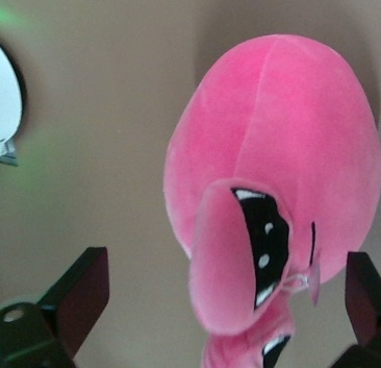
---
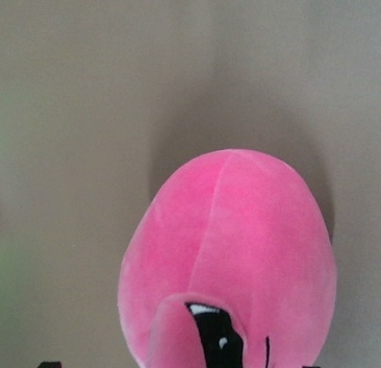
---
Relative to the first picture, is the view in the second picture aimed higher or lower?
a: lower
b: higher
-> b
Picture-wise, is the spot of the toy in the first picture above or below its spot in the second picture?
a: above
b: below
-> a
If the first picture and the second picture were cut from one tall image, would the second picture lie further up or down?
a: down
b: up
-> b
